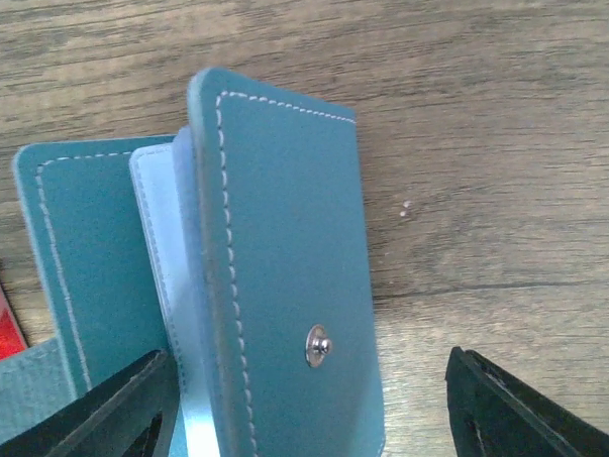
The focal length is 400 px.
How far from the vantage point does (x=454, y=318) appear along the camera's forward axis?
0.130 metres

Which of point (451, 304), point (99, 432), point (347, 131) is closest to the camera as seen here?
point (99, 432)

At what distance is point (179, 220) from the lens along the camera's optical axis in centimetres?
8.0

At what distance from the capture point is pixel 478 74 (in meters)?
0.120

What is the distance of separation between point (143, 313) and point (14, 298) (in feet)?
0.248

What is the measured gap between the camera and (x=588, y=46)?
0.118m

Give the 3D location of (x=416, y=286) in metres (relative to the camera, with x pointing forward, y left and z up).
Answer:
(0.129, -0.037, -0.019)

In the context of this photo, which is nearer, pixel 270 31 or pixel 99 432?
pixel 99 432

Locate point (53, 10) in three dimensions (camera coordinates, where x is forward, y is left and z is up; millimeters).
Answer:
(122, 78, 67)

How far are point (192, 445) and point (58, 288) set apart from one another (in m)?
0.045

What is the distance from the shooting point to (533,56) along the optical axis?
0.119m

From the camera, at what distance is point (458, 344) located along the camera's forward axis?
0.429ft

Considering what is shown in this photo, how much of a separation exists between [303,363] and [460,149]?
0.084m

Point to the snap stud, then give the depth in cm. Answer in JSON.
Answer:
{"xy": [317, 344], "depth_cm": 8.2}

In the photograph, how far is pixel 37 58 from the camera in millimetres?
124

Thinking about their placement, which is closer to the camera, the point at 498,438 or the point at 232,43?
the point at 498,438

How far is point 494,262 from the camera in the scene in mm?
127

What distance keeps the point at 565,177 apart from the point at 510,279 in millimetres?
37
